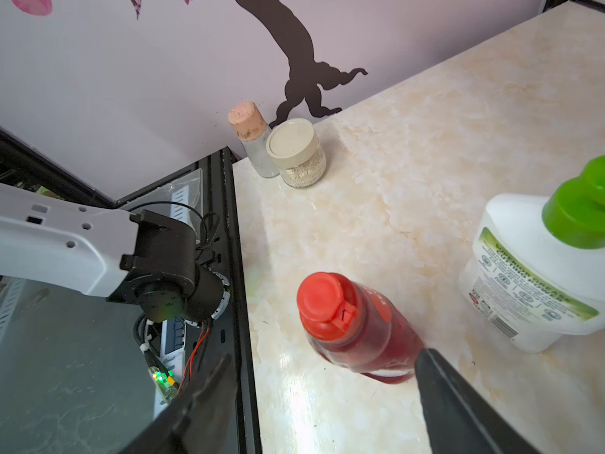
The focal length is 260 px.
> Work out whether, in its camera frame, the gripper shifts up or down to point straight at the green cap.
up
> For the fingertips, which is closer: the red bottle at column 361, row 333 or the yellow-green dish soap bottle at column 553, row 278?
red bottle
> Quick check: fingertips to the green cap, along the approach axis, how far in millimeters? Just the number.
45
> The green cap left of the gripper?
Nope
